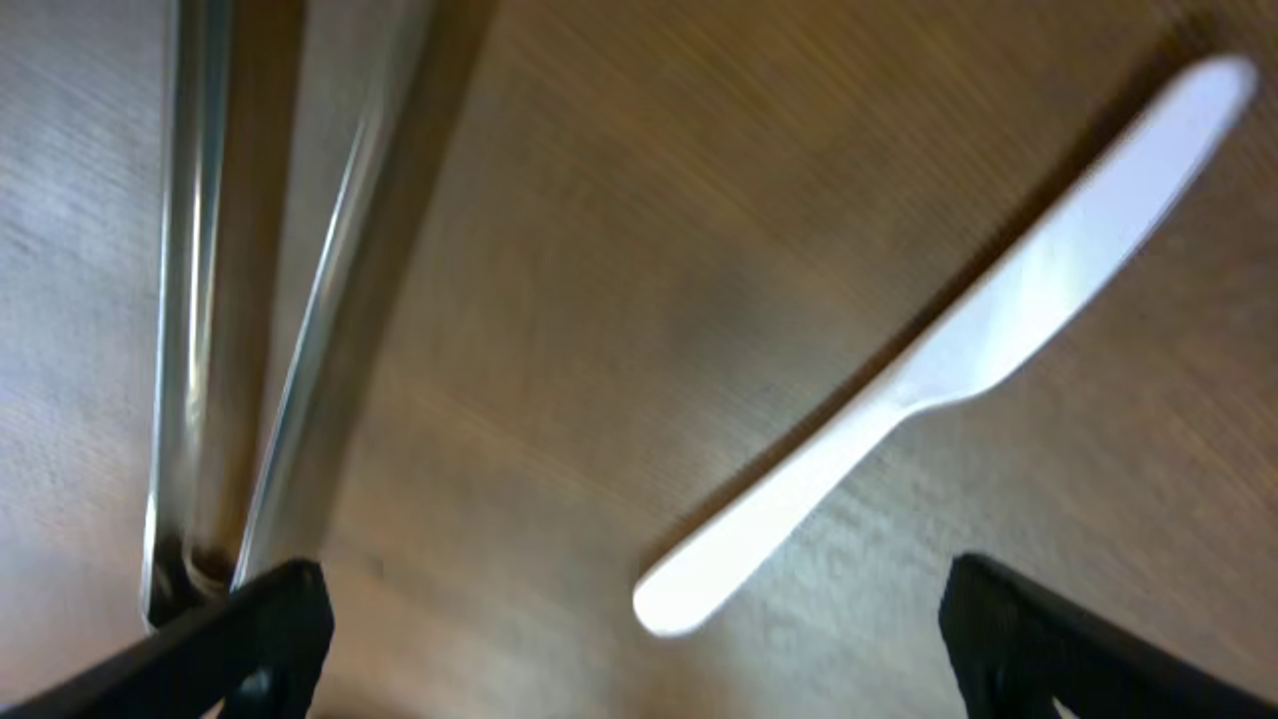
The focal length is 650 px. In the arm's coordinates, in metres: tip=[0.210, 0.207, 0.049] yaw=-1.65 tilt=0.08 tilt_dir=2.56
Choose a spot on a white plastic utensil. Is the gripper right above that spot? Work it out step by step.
White plastic utensil: at (1063, 260)
Spot straight below the gripper: (648, 376)
Error right in the image ≈ 0.083 m
Error up in the image ≈ 0.031 m
Image right, in the arm's axes = (cos(yaw), sin(yaw)) = (cos(-1.65), sin(-1.65)) = (-0.079, -0.997)
Image up, in the arm's axes = (-sin(yaw), cos(yaw)) = (0.997, -0.079)
Move = error right × image right + error up × image up = 0.083 × (-0.079, -0.997) + 0.031 × (0.997, -0.079) = (0.024, -0.085) m
Target = tip + move = (0.210, 0.207) + (0.024, -0.085) = (0.234, 0.122) m
Length of the move = √(0.024² + (-0.085)²) = 0.088 m
Lined up (within 0.02 m)? 0.088 ≥ 0.02, so no
